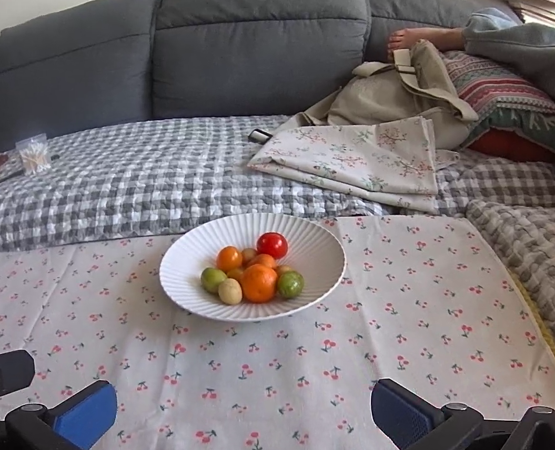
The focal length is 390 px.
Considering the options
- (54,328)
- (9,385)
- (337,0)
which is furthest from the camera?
(337,0)

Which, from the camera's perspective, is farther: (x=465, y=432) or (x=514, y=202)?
(x=514, y=202)

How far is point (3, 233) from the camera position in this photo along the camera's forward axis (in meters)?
0.572

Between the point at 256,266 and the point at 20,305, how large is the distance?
0.338m

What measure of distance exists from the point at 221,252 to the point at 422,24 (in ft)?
3.027

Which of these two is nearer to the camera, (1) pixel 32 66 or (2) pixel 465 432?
(2) pixel 465 432

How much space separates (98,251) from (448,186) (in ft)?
1.837

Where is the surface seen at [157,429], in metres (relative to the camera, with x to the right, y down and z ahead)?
(-0.103, 0.175, 0.294)

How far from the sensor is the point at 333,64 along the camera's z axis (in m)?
0.950

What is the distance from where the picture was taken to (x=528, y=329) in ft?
1.177

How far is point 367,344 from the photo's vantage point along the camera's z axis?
1.242 feet

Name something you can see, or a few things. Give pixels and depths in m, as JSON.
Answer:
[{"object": "ribbed white bowl", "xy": [318, 262], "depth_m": 0.464}]

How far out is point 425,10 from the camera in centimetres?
95.4

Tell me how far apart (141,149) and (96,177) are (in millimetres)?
166

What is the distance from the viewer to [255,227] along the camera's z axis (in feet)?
1.735

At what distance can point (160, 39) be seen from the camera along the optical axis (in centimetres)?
100.4

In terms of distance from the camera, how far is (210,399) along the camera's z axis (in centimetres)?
32.5

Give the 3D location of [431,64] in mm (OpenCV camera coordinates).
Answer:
(333, -356, 757)
